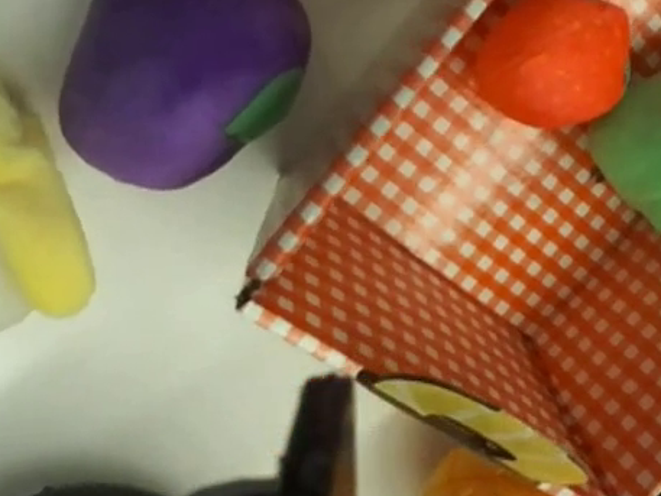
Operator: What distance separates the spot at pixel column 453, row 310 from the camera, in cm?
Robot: The camera is 41.4 centimeters from the spot at pixel column 453, row 310.
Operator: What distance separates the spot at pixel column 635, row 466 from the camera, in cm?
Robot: The camera is 39.0 centimeters from the spot at pixel column 635, row 466.
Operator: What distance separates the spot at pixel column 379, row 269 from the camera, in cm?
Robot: The camera is 39.5 centimeters from the spot at pixel column 379, row 269.
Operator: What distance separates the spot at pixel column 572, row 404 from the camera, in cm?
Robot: The camera is 42.3 centimeters from the spot at pixel column 572, row 404.
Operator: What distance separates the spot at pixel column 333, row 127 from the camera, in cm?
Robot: The camera is 36.2 centimeters from the spot at pixel column 333, row 127.
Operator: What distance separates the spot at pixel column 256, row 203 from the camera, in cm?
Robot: The camera is 41.3 centimeters from the spot at pixel column 256, row 203.
